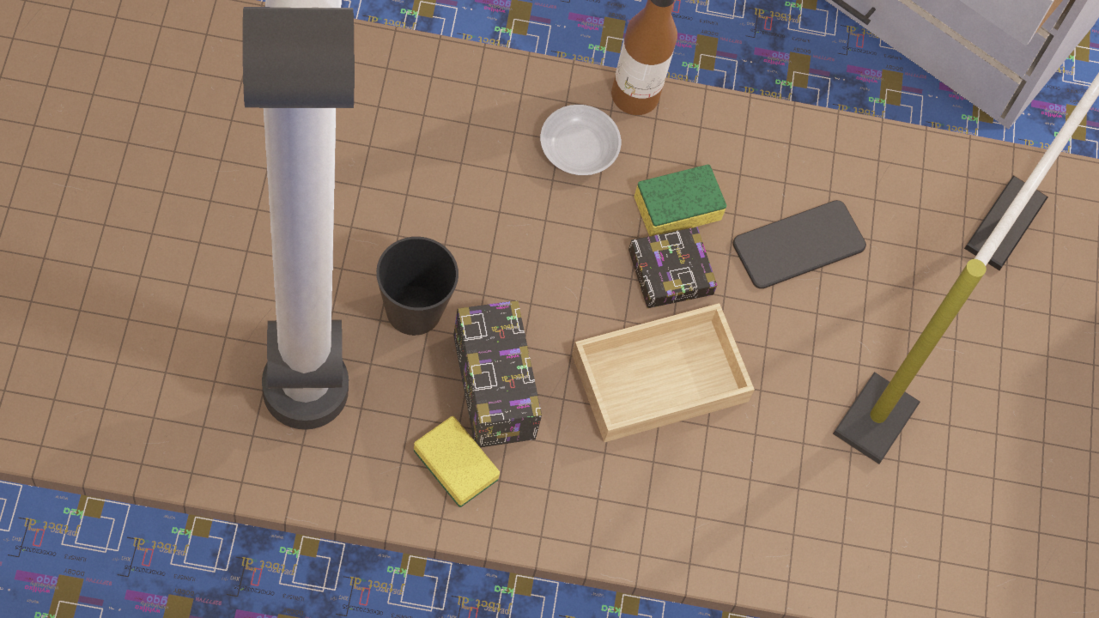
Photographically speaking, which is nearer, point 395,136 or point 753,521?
point 753,521

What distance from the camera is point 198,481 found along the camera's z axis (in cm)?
220.4

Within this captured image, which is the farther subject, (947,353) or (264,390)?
(947,353)

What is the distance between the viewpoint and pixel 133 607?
9.932 ft

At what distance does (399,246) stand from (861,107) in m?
1.502

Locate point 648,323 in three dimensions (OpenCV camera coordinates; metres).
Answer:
(0.114, 0.016, 2.302)

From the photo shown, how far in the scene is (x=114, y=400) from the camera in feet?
7.330

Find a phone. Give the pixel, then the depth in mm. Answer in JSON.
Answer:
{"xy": [798, 244], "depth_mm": 2399}

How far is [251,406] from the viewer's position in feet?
7.375

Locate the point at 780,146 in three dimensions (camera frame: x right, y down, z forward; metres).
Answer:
(0.282, -0.199, 2.464)

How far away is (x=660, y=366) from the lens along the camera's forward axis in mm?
2317

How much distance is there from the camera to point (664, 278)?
7.675ft

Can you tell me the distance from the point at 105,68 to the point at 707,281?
765mm

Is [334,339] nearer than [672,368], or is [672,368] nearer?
[334,339]

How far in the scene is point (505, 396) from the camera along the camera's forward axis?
220.4 cm

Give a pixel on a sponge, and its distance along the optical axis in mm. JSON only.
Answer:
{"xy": [680, 200], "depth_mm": 2376}

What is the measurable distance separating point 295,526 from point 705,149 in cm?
68.5

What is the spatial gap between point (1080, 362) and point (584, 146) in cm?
64.4

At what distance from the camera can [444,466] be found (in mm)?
2215
